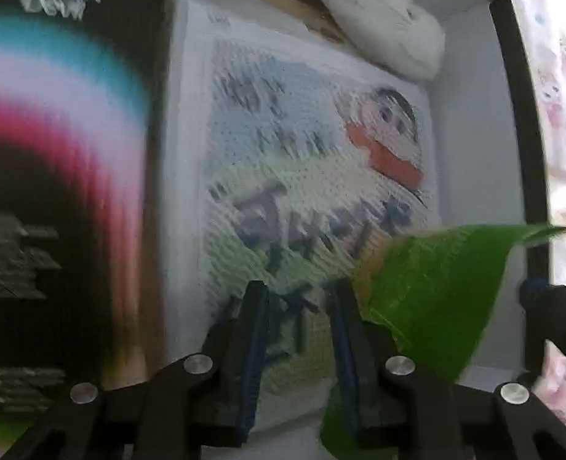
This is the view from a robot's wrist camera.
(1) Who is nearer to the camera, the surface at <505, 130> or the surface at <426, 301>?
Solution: Going with the surface at <426, 301>.
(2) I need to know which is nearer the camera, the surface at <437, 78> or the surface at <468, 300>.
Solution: The surface at <468, 300> is nearer.
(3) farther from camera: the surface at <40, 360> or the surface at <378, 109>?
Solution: The surface at <378, 109> is more distant.
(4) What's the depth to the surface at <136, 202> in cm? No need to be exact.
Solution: Depth: 11 centimetres.
